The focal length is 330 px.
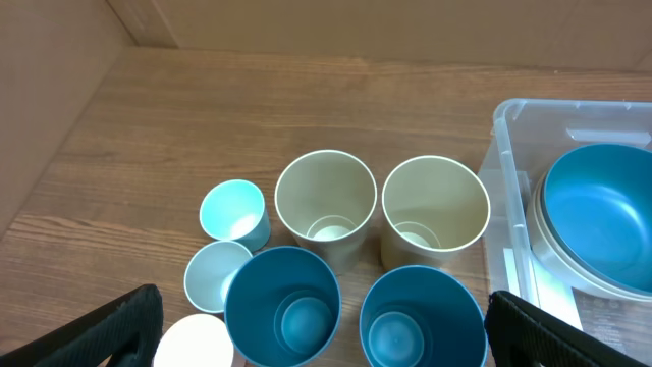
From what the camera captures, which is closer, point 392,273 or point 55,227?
point 392,273

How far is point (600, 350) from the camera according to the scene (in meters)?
0.062

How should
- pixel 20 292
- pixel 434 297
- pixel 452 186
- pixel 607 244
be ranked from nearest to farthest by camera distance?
pixel 434 297 < pixel 452 186 < pixel 607 244 < pixel 20 292

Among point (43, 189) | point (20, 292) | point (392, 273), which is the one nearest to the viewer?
point (392, 273)

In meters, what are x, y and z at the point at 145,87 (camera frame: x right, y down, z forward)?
(-0.341, -0.182, 0.614)

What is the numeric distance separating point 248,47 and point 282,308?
0.489 m

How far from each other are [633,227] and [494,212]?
15.0 centimetres

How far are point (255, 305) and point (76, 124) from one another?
1.684 feet

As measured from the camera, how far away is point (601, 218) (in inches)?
15.66

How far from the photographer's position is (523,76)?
558mm

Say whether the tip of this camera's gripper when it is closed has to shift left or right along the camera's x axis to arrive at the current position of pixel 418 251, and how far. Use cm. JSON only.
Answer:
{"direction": "right", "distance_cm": 7.6}

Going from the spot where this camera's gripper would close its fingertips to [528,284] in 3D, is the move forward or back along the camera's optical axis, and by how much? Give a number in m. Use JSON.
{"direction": "forward", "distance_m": 0.186}

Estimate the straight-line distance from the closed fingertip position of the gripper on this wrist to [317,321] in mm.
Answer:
310

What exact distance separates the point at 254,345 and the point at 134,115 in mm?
488

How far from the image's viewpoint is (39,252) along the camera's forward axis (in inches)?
18.44

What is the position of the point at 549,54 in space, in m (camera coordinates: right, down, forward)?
(0.366, -0.215, 0.541)

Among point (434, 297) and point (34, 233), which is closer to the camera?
point (434, 297)

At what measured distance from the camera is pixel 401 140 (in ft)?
1.689

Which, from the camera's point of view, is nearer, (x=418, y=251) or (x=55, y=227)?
(x=418, y=251)

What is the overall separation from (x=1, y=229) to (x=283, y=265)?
480 millimetres

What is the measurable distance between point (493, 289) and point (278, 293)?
0.260 metres

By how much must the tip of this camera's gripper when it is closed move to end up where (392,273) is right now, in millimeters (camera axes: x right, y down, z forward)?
(51, 35, 162)

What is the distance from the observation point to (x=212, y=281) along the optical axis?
39.5 cm

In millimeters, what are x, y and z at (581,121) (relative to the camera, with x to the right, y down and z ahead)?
(279, -69, 361)

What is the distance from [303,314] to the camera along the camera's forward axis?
0.384m

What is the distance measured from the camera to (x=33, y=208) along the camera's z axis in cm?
50.4

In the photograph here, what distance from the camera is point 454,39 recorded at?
54.6 centimetres
